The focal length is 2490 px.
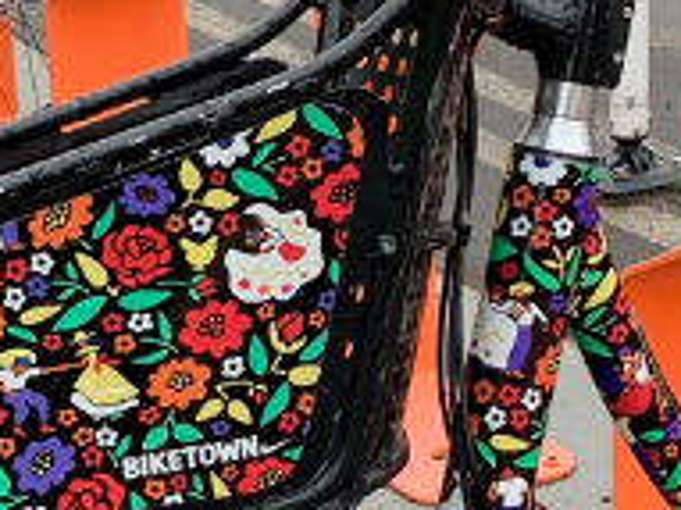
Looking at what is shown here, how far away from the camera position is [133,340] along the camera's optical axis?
2022 millimetres

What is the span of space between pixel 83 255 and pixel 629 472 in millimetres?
1344

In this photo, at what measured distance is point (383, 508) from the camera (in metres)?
3.77

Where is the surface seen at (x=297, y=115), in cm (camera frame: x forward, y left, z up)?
(202, 4, 11)

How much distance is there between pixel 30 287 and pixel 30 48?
150 inches

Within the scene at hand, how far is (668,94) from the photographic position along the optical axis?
6059mm

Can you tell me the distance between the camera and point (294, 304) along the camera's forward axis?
208cm

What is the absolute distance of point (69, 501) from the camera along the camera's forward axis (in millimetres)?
2075

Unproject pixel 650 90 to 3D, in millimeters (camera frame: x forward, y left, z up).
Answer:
(6134, -745, 400)

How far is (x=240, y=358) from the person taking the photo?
208 centimetres

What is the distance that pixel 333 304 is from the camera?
2098mm

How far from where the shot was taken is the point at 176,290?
202 centimetres

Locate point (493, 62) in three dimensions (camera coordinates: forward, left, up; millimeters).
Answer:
(6361, -383, 488)

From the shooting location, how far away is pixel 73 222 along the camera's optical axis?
6.42ft
